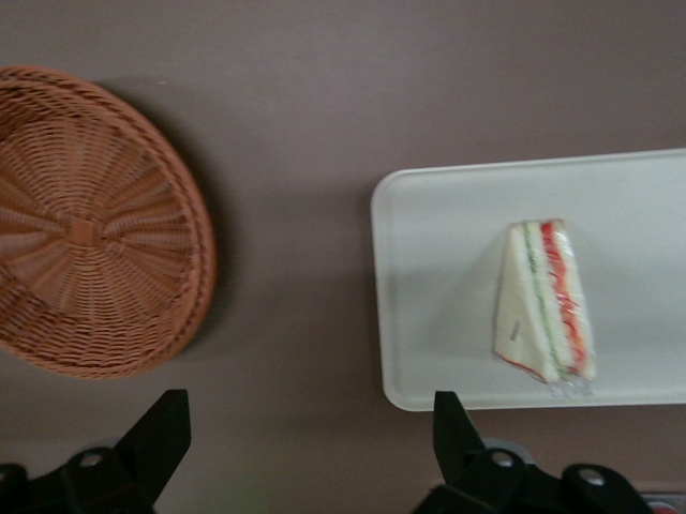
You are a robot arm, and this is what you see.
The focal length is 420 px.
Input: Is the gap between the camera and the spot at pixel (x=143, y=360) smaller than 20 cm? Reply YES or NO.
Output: NO.
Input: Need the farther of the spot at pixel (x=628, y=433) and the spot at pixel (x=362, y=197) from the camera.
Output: The spot at pixel (x=628, y=433).
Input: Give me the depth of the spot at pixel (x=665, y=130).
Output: Approx. 35.9 cm.
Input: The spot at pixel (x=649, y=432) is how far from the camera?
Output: Approx. 46.0 cm.
